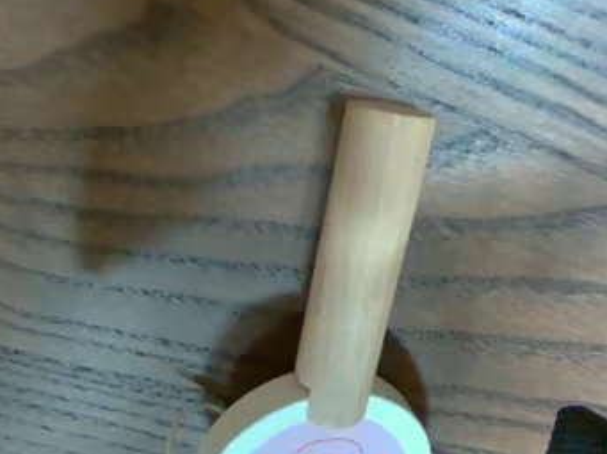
What does the wooden handle at x=385, y=136 measure lengthwise? A rough figure will do.
I make the wooden handle at x=385, y=136 about 0.06 m.
